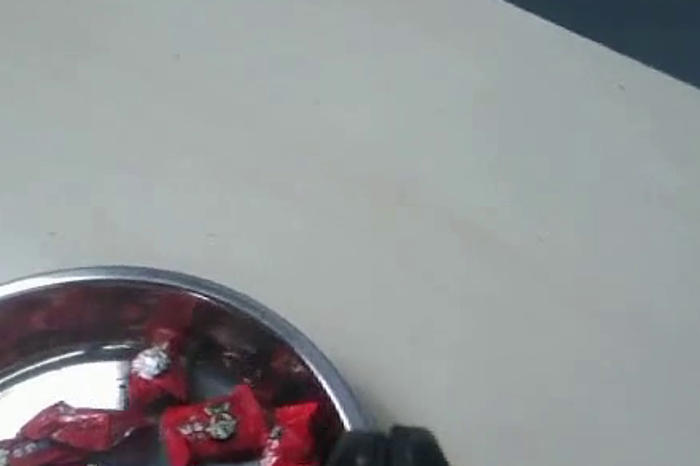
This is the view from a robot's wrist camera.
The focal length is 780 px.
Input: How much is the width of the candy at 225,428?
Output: 24 mm
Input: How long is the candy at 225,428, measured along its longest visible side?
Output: 40 mm
